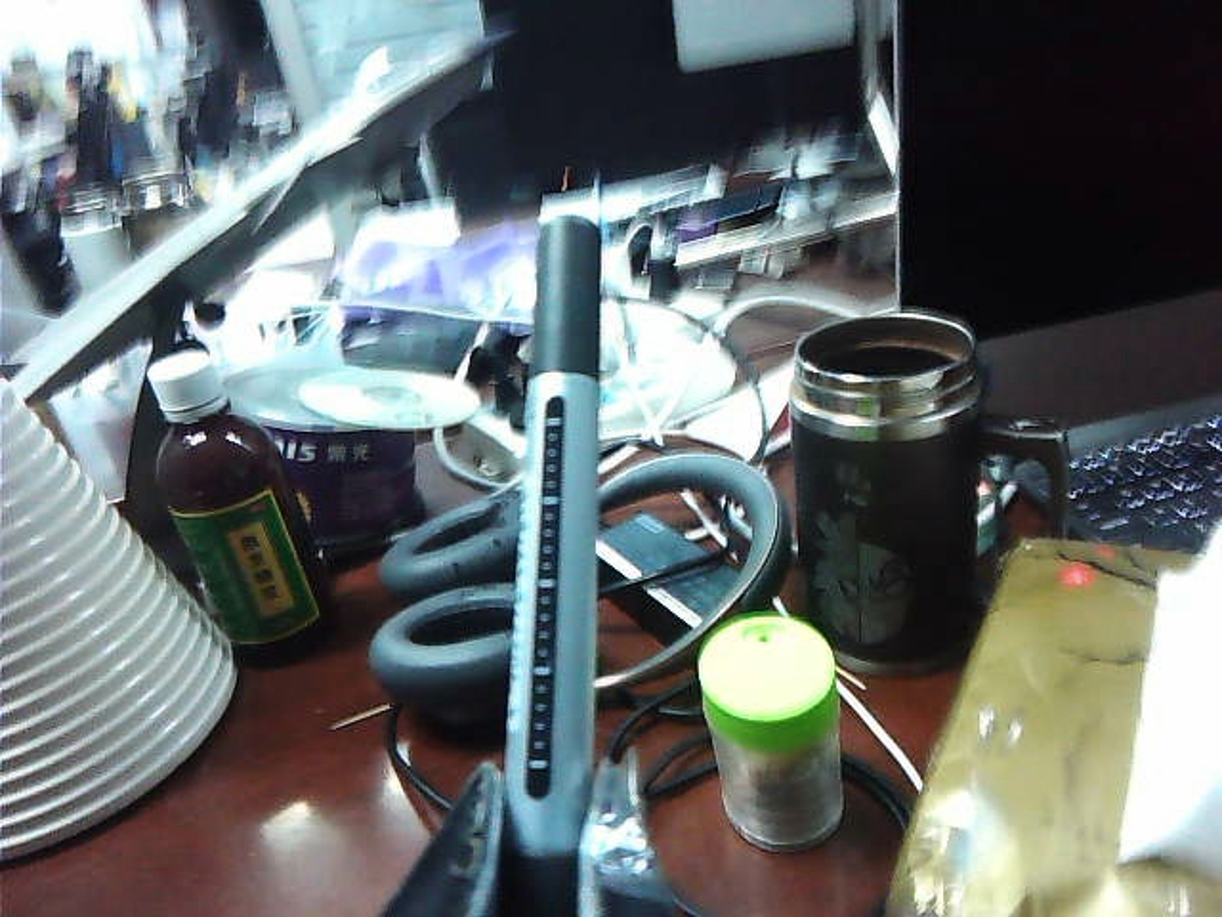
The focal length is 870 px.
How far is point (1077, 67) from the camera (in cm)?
38.2
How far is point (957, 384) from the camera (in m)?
0.35
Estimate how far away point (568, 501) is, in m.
0.10
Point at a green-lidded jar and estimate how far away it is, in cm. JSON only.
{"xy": [766, 667], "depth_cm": 31.7}
